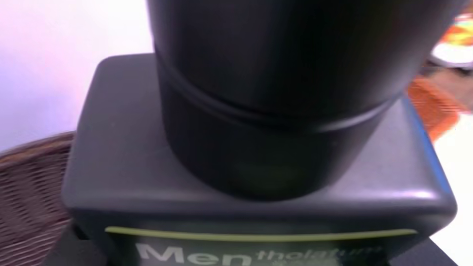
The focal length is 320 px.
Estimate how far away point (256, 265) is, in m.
0.100
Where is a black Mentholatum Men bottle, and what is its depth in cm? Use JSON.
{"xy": [256, 182], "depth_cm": 7.1}
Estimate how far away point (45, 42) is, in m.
0.233
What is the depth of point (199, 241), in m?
0.085
